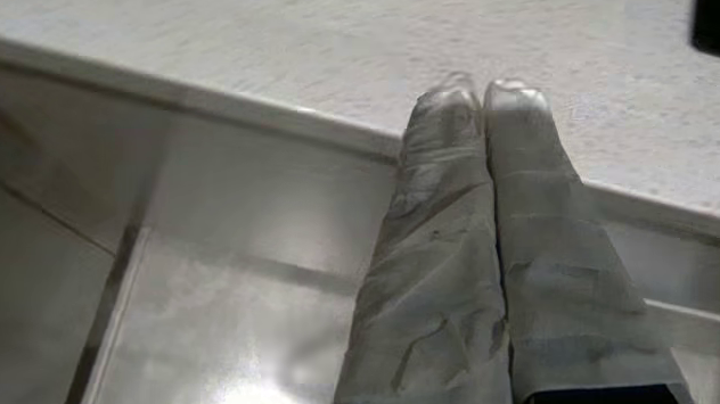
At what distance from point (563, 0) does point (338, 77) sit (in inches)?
5.88

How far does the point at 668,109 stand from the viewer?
433 mm

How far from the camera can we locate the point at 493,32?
1.440ft

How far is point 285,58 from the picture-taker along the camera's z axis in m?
0.428

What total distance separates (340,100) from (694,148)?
212mm

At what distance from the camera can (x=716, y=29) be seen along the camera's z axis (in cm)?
44.1

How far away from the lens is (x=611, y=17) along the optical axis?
44.5cm

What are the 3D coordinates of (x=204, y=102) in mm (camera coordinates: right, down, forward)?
(-90, -58, 436)

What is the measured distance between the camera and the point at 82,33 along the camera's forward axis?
1.400 ft

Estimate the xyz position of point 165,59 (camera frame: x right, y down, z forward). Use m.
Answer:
(-0.110, -0.082, 0.425)

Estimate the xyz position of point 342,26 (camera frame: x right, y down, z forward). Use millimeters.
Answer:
(-10, -104, 435)

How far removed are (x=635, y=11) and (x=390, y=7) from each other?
154 millimetres

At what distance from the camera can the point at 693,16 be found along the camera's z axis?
0.446 metres

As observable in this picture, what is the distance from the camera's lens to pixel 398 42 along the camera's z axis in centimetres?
43.4

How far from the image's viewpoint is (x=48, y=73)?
17.36 inches
